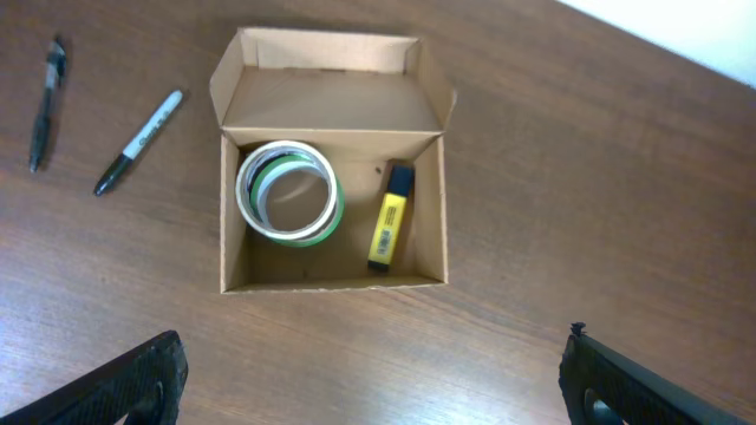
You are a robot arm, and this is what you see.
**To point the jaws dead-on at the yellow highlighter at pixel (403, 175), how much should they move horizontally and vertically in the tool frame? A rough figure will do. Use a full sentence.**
The in-plane displacement from the gripper axis to the yellow highlighter at pixel (403, 175) amounts to 1 inch to the right and 3 inches down.

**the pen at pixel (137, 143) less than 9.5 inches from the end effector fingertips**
Nope.

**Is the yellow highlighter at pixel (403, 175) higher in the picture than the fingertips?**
Yep.

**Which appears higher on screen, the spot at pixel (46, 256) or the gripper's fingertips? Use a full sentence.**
In the shot, the spot at pixel (46, 256) appears higher than the gripper's fingertips.

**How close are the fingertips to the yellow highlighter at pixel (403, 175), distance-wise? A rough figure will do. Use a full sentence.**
The yellow highlighter sits 13 inches from the gripper's fingertips.

